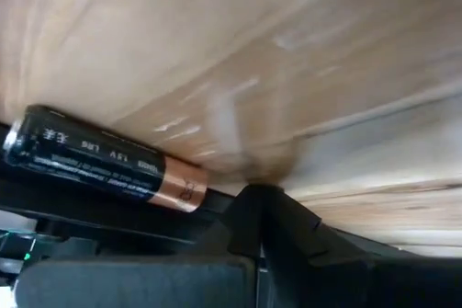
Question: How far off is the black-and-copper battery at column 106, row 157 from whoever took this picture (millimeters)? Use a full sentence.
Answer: The estimated depth of the black-and-copper battery at column 106, row 157 from the camera is 80 mm.

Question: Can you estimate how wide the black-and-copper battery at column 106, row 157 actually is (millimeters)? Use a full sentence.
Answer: The breadth of the black-and-copper battery at column 106, row 157 is about 17 mm.

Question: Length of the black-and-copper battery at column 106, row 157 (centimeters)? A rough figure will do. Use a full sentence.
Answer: The physical length of the black-and-copper battery at column 106, row 157 comes to roughly 6 cm.

